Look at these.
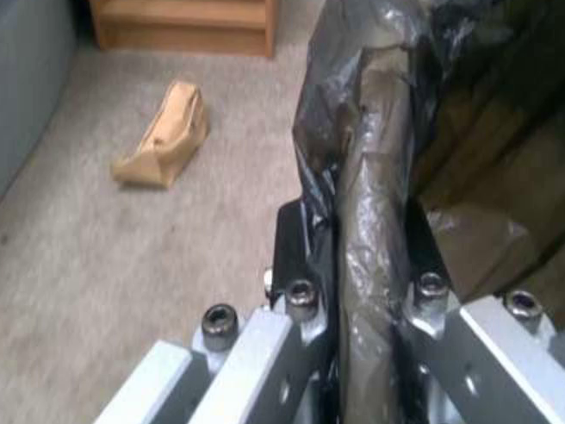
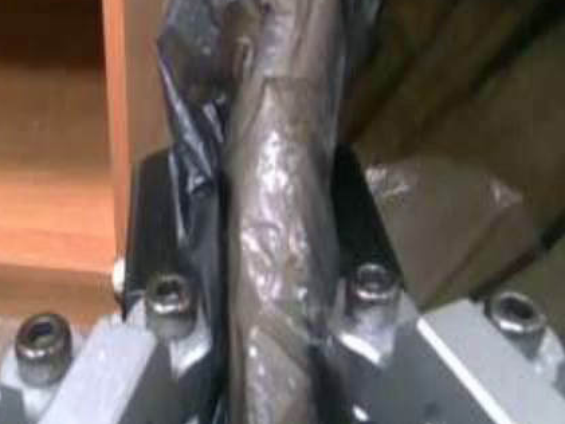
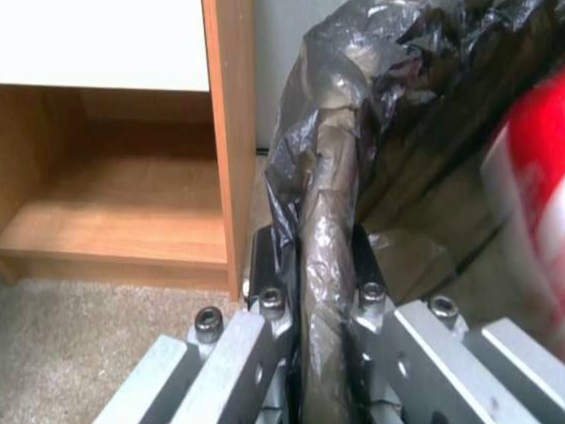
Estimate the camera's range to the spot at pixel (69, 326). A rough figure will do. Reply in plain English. The spot at pixel (69, 326) appears at a camera distance of 48 cm.
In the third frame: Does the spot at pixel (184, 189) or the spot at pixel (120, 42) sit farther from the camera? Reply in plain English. Of the two, the spot at pixel (184, 189) and the spot at pixel (120, 42), the farther is the spot at pixel (184, 189).
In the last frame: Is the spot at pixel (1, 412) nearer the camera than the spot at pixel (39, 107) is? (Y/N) Y
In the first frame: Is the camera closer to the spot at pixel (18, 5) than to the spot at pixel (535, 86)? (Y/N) N
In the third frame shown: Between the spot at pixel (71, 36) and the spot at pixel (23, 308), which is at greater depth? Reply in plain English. Of the spot at pixel (71, 36) and the spot at pixel (23, 308), the one sitting further away is the spot at pixel (23, 308).
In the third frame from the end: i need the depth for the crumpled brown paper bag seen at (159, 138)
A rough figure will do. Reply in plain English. The z-distance from the camera to the crumpled brown paper bag seen at (159, 138) is 69 cm.
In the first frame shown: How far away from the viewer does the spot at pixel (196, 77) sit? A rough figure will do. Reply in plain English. Judging by eye, the spot at pixel (196, 77) is 90 cm from the camera.
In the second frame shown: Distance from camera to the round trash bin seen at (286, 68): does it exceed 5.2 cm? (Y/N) Y
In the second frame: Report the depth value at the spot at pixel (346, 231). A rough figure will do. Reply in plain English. The range from the camera to the spot at pixel (346, 231) is 12 cm.
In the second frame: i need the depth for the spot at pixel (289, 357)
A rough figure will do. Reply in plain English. The distance between the lens and the spot at pixel (289, 357) is 11 cm.
